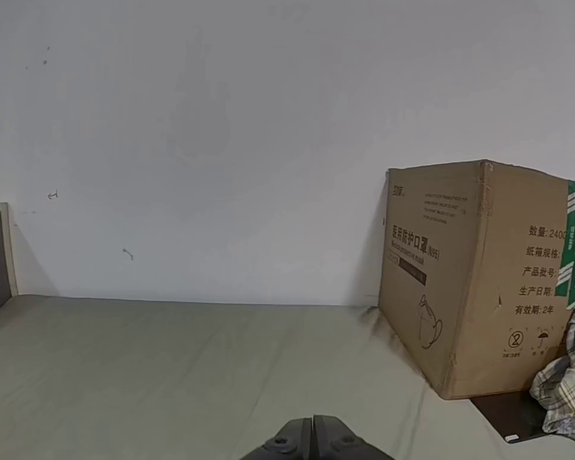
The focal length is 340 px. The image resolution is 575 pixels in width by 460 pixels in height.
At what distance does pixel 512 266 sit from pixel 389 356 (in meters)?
0.397

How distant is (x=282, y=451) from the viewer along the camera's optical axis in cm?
7.5

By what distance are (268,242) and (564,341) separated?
3.110ft

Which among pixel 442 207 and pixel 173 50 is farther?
pixel 173 50

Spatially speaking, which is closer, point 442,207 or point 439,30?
point 442,207

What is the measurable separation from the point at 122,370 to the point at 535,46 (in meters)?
1.851

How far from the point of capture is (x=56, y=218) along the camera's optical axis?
3.782 feet

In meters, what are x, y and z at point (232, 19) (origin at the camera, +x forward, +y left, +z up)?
(1.067, 0.206, 0.751)

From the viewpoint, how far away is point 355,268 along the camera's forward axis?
1.195 meters

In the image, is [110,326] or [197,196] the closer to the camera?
[110,326]

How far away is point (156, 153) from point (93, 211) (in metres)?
0.327

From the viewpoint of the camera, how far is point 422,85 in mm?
1101

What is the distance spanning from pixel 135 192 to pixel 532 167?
154.2cm

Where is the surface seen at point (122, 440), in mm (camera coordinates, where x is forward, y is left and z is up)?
(462, 293, -345)

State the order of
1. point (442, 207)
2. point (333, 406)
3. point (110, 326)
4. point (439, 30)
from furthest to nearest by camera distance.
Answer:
point (439, 30) → point (110, 326) → point (442, 207) → point (333, 406)

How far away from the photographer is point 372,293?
47.52 inches

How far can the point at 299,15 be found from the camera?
106.7 cm

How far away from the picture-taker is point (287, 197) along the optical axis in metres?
1.158

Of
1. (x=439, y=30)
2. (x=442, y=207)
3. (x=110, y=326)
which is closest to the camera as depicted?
(x=442, y=207)

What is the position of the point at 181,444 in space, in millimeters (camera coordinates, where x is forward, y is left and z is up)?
(471, 185, -348)

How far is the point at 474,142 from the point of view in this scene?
3.701ft

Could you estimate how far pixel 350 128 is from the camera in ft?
3.692

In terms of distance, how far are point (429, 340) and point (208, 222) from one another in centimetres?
80.6
